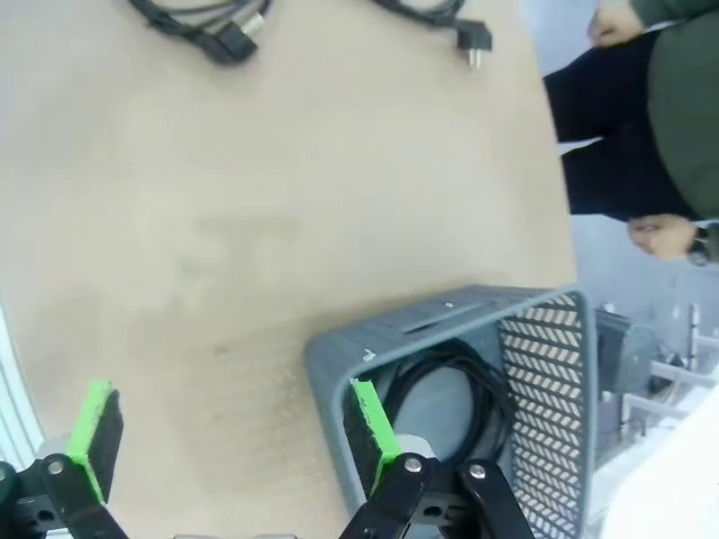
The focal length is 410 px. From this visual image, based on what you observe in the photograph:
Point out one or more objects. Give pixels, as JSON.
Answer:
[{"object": "stowed cable", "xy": [449, 393]}]

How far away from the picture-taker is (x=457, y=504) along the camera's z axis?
90 millimetres

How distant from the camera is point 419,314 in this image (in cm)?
32.2

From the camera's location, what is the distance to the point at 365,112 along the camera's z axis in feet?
1.127

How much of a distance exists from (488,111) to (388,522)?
39.8 cm

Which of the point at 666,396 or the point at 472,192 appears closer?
the point at 472,192

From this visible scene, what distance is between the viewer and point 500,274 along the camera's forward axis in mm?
400

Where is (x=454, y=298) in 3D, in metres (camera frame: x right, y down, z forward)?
(0.082, 0.018, 0.345)

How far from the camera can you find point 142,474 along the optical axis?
305mm

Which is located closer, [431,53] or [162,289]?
[162,289]

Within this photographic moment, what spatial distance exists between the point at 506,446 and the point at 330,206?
0.324m

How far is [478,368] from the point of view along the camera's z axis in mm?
382

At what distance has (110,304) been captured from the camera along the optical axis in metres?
0.292

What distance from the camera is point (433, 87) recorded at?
0.361 m

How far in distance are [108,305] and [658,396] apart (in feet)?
6.537

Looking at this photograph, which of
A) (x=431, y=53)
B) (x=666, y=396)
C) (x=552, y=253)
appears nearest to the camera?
(x=431, y=53)

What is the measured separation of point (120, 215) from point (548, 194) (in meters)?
0.422

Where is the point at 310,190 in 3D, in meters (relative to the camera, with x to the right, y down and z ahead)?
(-0.041, -0.073, 0.335)
